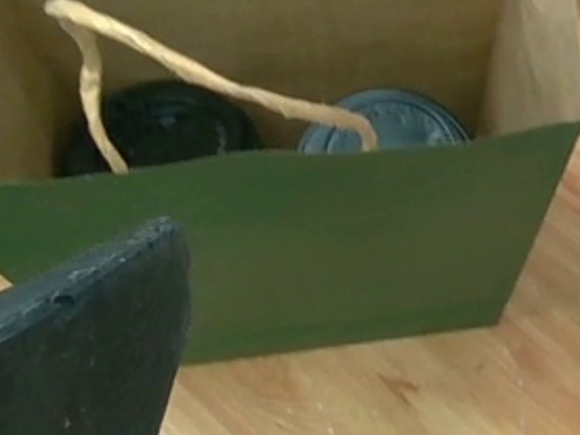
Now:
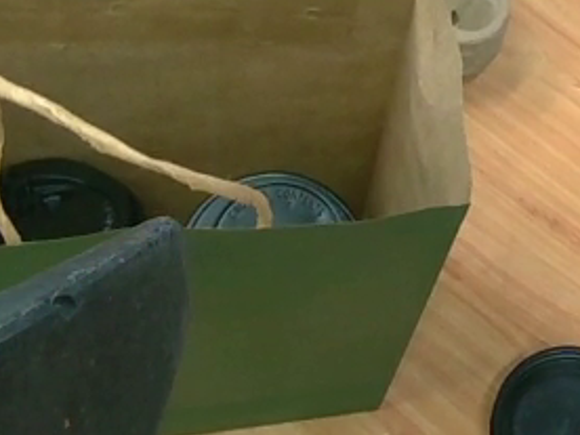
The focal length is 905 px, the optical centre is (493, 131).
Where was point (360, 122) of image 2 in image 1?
[470, 35]
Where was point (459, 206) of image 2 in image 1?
[574, 122]
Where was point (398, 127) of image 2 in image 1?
[509, 38]
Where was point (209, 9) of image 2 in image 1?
out of view
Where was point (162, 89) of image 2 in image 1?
[267, 6]
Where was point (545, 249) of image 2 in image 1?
out of view
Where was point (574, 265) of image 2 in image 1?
out of view
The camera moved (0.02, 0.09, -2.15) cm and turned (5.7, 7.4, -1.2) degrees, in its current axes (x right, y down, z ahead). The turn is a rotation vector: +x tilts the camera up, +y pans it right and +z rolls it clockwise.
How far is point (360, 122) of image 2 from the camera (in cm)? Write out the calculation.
Match in image 1: (470, 35)
Lens distortion: small
With the camera's turn undone = (470, 35) rotated by (-5.7, -7.4, 1.2) degrees = (353, 123)
Parallax in x = 353 - 360 = -7 px, too small to triangulate
Depth by eye ≈ 44.8 cm
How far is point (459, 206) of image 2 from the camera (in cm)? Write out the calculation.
Match in image 1: (574, 122)
Lens distortion: small
With the camera's turn undone = (574, 122) rotated by (-5.7, -7.4, 1.2) degrees = (456, 213)
Parallax in y = 213 - 206 = 7 px, too small to triangulate
Depth by eye ≈ 30.9 cm
